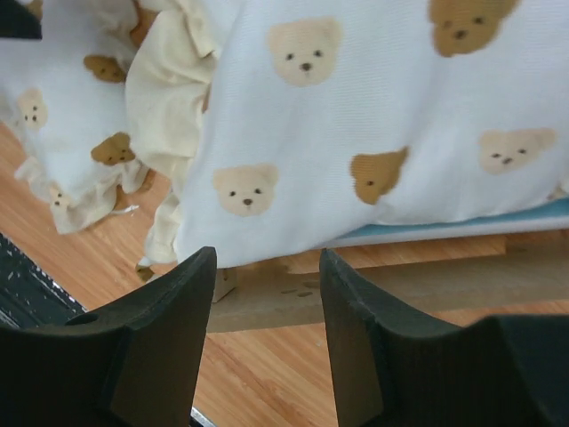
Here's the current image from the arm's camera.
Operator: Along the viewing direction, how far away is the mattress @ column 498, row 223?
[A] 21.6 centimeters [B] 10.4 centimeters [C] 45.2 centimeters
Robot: [A] 21.6 centimeters
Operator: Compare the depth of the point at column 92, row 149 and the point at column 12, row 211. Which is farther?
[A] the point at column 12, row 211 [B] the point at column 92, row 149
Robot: [A] the point at column 12, row 211
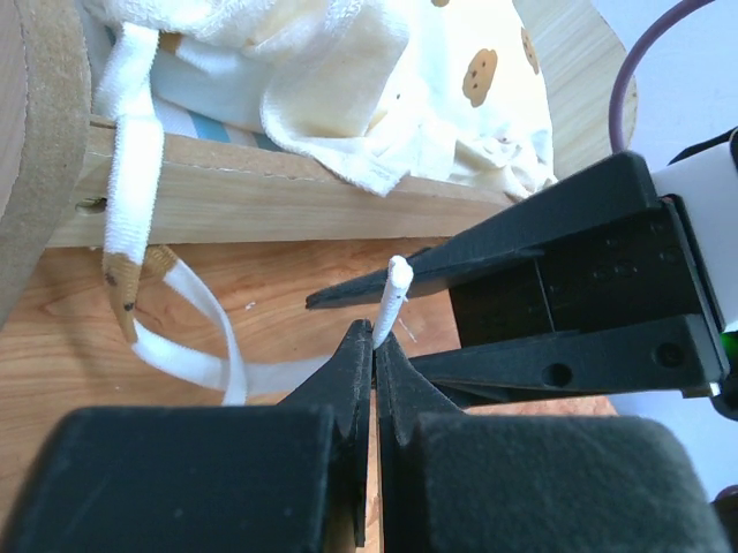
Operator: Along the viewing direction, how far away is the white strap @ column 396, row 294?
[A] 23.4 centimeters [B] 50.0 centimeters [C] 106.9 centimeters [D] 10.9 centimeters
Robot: [D] 10.9 centimeters
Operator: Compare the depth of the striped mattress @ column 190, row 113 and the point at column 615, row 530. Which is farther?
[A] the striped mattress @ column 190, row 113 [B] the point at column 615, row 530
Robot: [A] the striped mattress @ column 190, row 113
